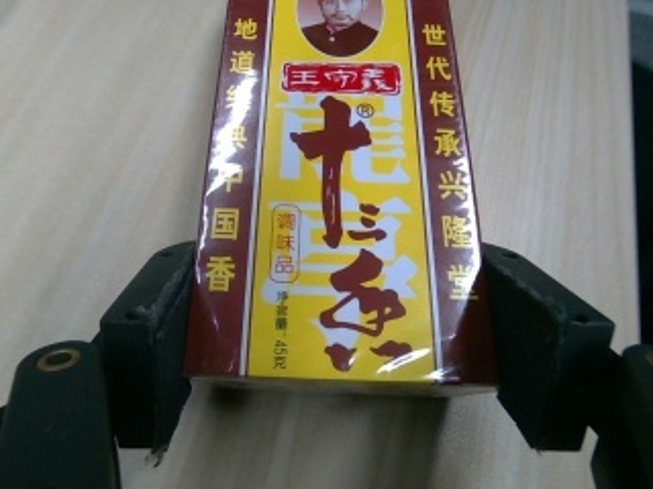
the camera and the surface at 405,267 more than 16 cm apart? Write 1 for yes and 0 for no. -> 0
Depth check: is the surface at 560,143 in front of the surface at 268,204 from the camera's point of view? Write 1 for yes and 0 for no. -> 0
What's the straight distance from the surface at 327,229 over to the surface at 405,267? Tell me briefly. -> ~1.5 cm
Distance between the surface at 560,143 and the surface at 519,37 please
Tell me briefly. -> roughly 4.5 cm
